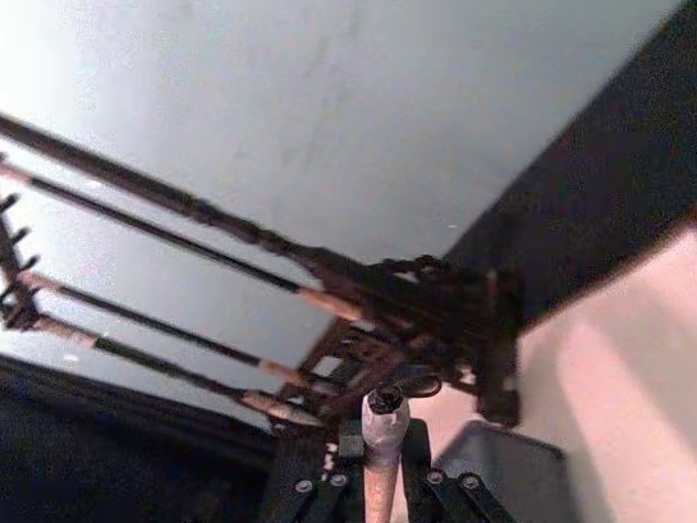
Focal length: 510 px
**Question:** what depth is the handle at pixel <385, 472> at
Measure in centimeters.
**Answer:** 15.3 cm.

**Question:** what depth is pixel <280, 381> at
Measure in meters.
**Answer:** 0.899 m.

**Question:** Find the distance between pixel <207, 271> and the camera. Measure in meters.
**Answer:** 0.643 m.

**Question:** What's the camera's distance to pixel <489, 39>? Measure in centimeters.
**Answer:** 33.1 cm.

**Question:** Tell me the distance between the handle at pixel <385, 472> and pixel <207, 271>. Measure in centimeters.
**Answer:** 52.8 cm.

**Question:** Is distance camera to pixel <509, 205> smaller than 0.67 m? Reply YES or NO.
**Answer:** YES.

